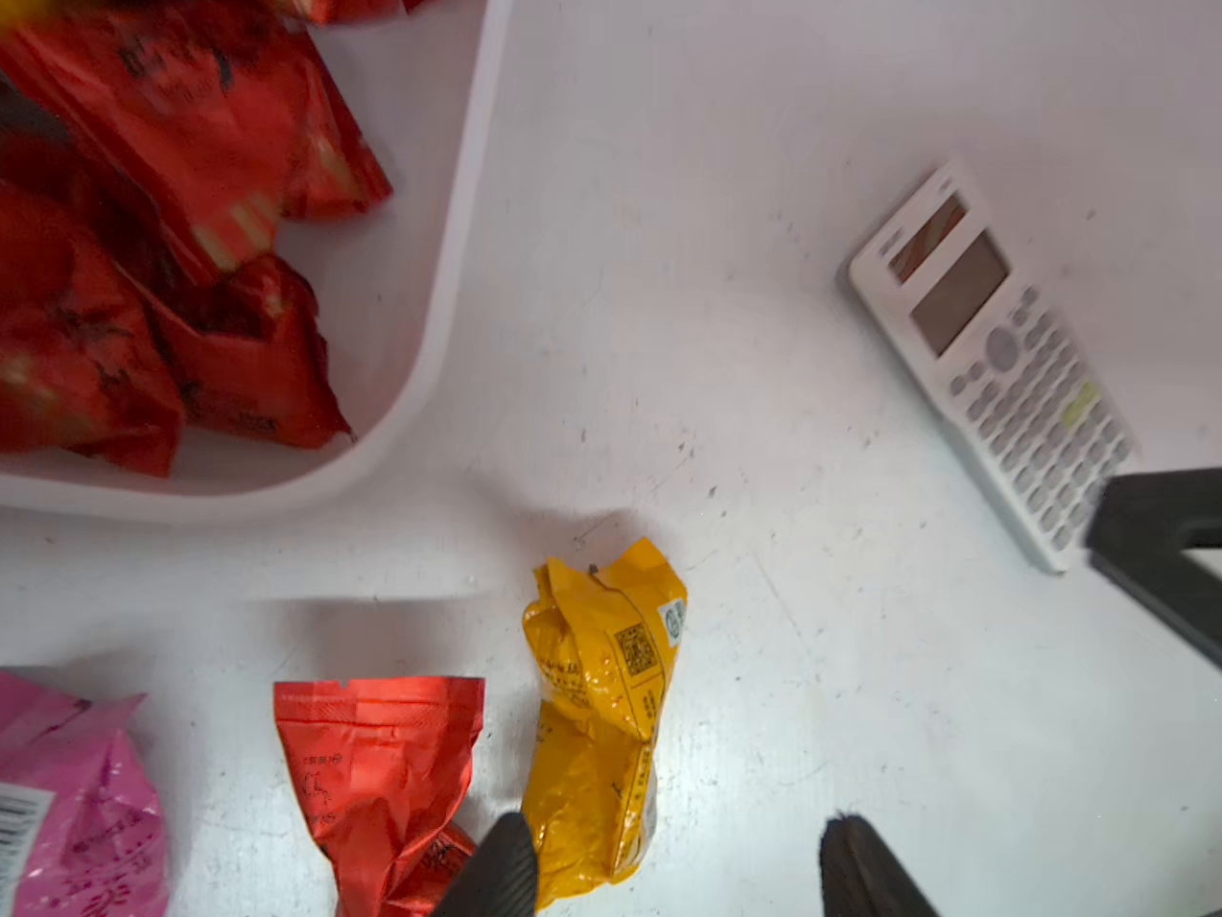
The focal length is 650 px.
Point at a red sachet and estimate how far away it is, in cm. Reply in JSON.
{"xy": [197, 104], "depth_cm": 15.4}
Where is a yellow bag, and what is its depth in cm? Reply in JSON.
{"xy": [606, 623], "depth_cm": 18.6}
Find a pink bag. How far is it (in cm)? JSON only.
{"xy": [5, 915], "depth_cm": 14.2}
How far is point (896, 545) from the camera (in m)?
0.29
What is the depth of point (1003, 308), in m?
0.29
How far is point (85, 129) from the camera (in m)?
0.14
